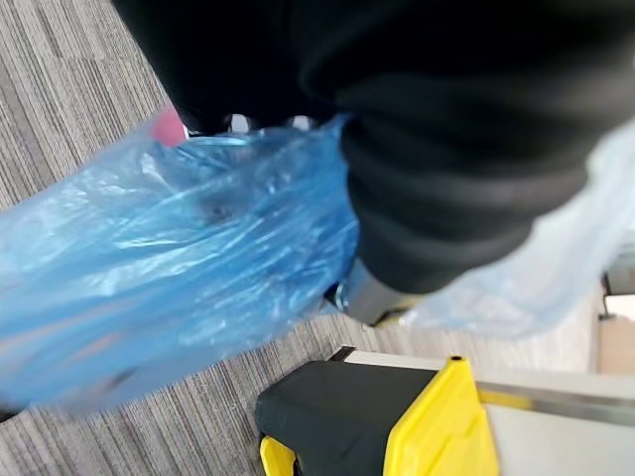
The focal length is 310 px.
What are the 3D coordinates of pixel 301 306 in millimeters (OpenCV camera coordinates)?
(-9, 20, 119)

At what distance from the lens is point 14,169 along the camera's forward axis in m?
0.50

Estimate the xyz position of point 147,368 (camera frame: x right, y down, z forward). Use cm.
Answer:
(-6.5, 4.1, 11.5)

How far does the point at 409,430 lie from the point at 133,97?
2.532ft

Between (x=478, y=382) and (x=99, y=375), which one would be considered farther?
(x=478, y=382)

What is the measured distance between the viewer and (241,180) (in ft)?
0.38

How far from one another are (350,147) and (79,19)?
80.7 cm

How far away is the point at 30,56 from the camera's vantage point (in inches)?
20.65

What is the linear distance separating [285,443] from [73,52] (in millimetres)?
868

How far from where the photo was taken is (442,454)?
1.513 feet

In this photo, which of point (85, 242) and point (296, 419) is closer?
point (85, 242)

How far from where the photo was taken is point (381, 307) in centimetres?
9.1

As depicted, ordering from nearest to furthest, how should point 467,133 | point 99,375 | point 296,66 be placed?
point 467,133 → point 296,66 → point 99,375

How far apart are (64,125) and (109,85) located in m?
0.12

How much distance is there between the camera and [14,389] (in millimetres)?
90

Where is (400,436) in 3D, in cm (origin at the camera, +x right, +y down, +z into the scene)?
(10.6, 25.3, 43.7)

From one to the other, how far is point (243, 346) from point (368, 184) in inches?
3.58

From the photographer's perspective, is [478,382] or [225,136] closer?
[225,136]

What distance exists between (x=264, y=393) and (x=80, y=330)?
0.69 metres

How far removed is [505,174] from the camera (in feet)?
0.16

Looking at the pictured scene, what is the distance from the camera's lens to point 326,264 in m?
0.11

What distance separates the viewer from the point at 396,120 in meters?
0.05

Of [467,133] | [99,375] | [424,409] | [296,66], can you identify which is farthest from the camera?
[424,409]
